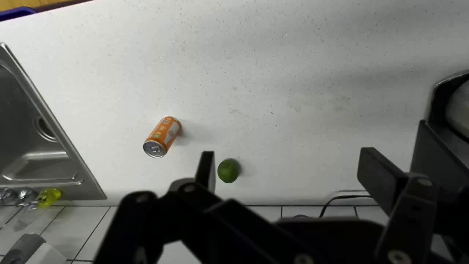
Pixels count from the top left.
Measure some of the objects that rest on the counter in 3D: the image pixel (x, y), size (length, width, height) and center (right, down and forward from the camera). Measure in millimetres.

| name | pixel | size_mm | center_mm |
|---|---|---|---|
| orange soda can | [158, 143] | [55, 51, 107] | [-173, 6, 657] |

